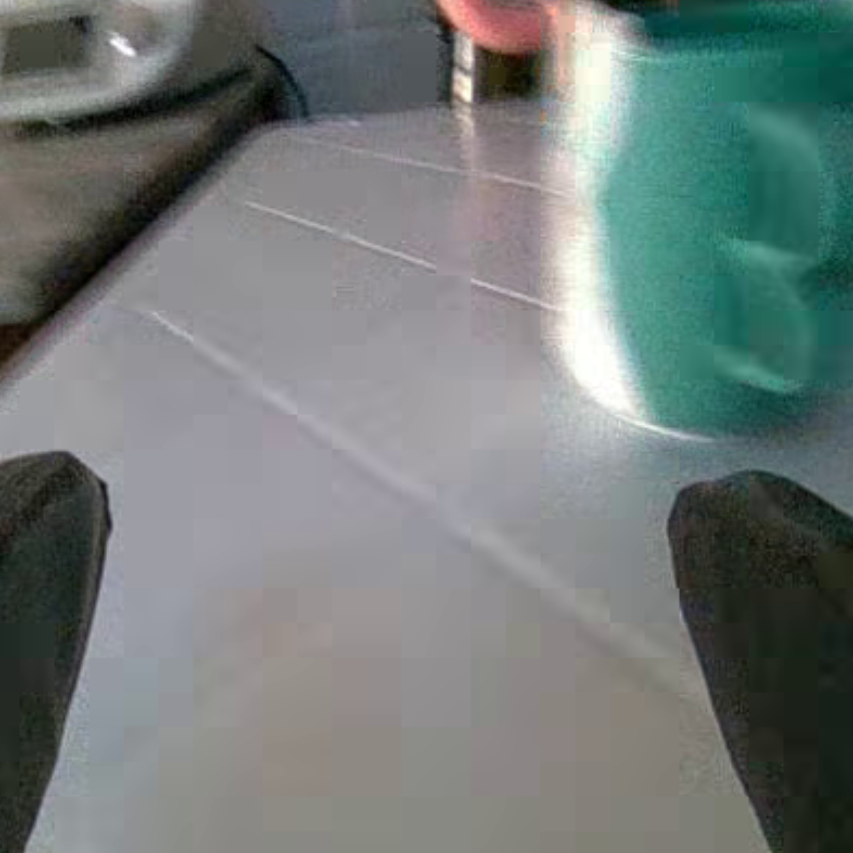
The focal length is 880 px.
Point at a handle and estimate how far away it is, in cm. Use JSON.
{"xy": [817, 157], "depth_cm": 17.0}
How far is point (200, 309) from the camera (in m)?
0.370
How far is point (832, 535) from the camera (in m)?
0.079
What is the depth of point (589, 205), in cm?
22.0
